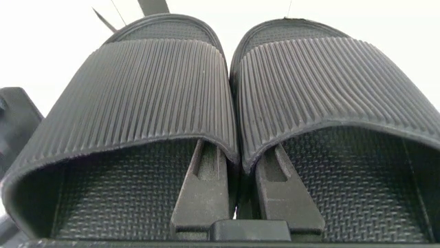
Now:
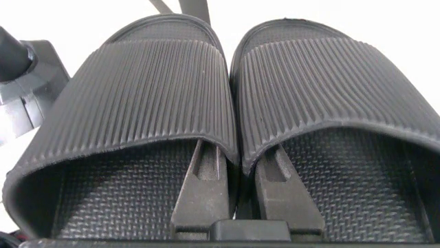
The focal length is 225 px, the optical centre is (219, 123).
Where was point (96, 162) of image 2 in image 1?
on the gripper
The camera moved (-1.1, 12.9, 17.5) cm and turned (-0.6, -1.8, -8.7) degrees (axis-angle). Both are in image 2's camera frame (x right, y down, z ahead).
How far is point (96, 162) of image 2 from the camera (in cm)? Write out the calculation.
Same point in image 1: it moves with the camera, so can't triangulate
Depth ≈ 10.0 cm
